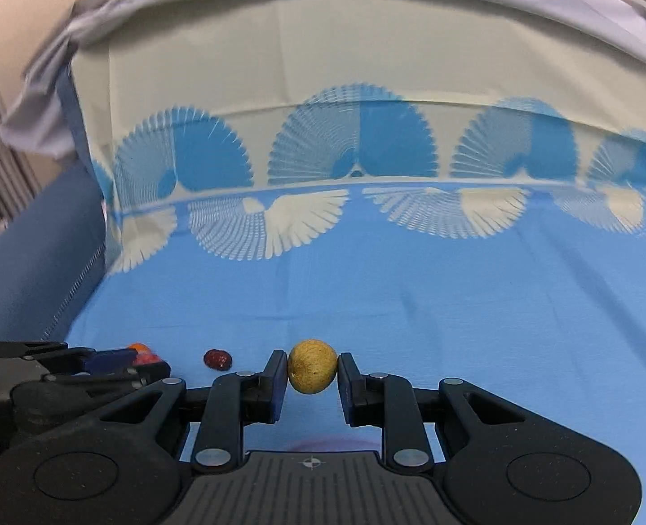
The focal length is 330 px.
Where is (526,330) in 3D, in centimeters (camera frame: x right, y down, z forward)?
(21.8, 6.9, 30.6)

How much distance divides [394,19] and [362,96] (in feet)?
0.458

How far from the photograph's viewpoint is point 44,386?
119 millimetres

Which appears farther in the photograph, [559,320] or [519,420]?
[559,320]

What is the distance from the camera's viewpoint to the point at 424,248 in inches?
16.70

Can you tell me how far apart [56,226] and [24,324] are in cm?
17.2

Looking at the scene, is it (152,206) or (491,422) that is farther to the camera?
(152,206)

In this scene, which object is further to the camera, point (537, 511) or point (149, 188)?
point (149, 188)

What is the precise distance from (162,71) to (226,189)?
0.239 metres

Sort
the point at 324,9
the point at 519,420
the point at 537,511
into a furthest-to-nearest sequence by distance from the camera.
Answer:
the point at 324,9 → the point at 519,420 → the point at 537,511

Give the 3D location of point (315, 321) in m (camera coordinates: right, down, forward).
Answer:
(-0.008, 0.065, 0.366)

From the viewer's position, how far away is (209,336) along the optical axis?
0.372 metres

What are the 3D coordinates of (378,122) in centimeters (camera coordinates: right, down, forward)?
(8.6, -21.6, 48.4)

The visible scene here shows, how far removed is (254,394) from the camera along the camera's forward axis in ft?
0.309

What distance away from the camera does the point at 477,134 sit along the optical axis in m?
0.479

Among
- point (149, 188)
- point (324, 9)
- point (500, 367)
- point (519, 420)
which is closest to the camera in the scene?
point (519, 420)

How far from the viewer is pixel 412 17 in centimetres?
39.7

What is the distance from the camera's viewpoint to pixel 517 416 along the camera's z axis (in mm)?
66

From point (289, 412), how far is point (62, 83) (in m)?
0.691

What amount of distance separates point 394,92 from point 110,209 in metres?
0.527

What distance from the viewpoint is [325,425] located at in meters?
0.274

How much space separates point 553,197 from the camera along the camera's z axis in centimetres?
46.2

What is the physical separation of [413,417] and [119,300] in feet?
1.618
